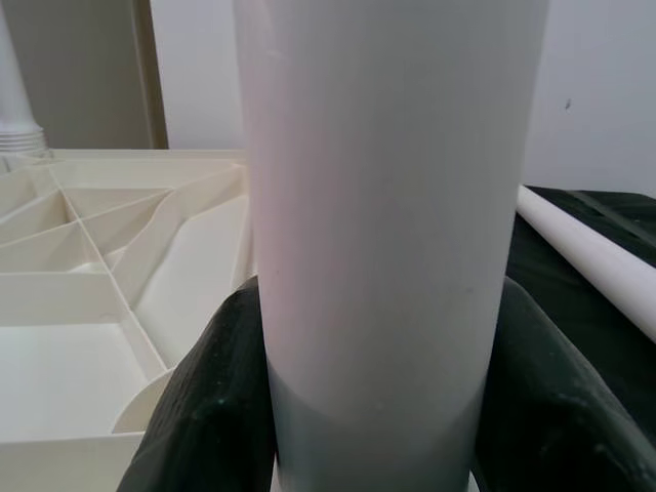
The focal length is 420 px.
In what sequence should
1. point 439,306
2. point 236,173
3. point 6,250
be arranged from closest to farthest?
point 439,306 < point 6,250 < point 236,173

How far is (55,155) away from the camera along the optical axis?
1.567 ft

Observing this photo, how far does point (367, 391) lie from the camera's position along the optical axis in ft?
0.184

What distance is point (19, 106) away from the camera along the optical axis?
1.451 ft

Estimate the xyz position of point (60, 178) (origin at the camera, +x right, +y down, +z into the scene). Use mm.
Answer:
(-289, -68, 445)

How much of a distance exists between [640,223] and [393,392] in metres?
0.482

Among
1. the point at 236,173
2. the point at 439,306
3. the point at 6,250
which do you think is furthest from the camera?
the point at 236,173

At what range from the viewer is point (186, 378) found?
0.198ft

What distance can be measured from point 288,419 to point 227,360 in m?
0.013

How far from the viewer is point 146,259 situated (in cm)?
31.8

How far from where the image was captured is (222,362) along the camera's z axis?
6.1cm

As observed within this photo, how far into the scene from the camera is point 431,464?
6.1 cm

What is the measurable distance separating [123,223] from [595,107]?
495 millimetres

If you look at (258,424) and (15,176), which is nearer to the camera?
(258,424)

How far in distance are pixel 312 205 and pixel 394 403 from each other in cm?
2.9

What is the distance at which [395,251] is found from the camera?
0.170 feet

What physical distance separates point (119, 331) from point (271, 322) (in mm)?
243

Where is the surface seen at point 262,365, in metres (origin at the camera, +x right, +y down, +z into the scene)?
(-0.010, 0.019, 0.064)

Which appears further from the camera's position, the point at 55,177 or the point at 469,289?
the point at 55,177

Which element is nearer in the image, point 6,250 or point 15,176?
point 6,250

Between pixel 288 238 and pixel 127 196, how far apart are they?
0.376m

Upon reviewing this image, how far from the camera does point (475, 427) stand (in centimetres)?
6.4

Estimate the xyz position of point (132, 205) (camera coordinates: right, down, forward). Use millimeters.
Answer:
(-169, -32, 356)
